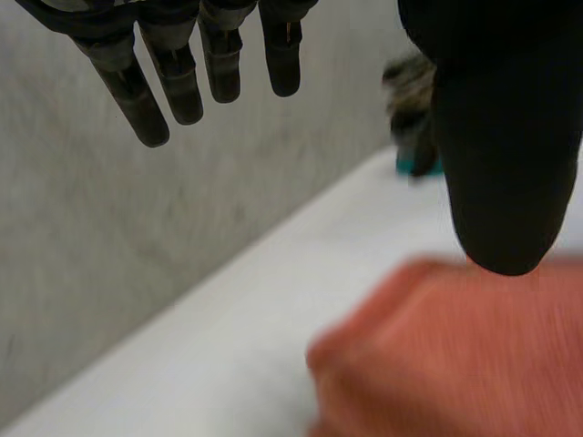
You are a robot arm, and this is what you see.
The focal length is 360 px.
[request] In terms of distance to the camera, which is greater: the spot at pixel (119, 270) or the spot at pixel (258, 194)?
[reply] spot at pixel (258, 194)
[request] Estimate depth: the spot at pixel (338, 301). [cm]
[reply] 36.7
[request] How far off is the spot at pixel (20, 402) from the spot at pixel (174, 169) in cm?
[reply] 43.7
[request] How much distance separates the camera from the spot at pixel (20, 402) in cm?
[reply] 54.1
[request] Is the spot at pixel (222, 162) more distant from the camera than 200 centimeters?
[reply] No
